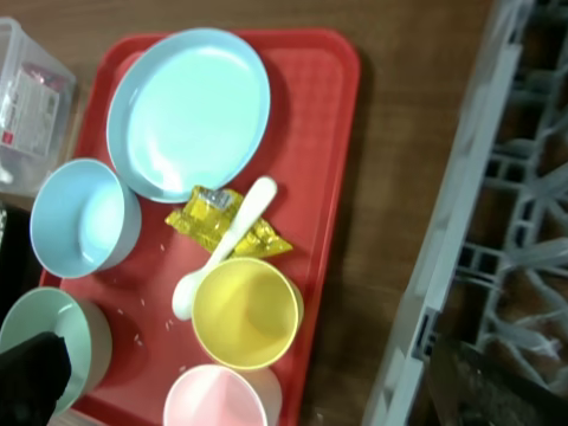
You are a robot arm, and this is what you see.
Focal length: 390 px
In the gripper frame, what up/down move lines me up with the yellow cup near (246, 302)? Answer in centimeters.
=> Move 14.1 cm down.
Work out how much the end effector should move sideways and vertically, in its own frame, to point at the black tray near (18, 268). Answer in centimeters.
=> Move the gripper 26.1 cm left and 16.8 cm down.
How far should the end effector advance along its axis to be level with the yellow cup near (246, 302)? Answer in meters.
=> 0.203 m more.
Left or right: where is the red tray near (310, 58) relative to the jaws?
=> Right, that's it.
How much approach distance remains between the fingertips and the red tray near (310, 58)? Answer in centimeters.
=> 32.7 cm forward.
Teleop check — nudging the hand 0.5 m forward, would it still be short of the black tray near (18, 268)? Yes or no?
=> No.
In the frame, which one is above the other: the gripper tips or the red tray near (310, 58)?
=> In the frame, the red tray near (310, 58) is above the gripper tips.
